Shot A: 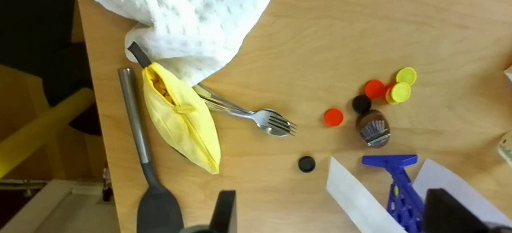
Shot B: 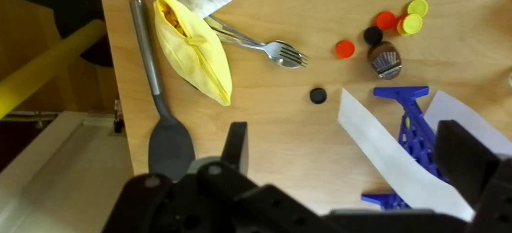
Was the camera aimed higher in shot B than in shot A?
No.
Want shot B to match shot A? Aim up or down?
Up.
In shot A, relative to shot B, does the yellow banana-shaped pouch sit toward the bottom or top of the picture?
Bottom.
